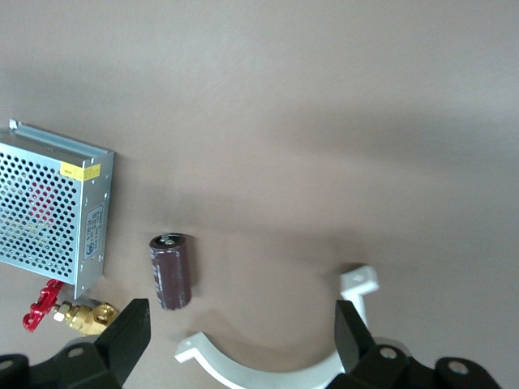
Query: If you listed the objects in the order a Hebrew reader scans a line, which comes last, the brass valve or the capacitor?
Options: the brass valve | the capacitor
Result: the brass valve
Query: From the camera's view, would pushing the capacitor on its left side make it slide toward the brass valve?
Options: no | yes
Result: no
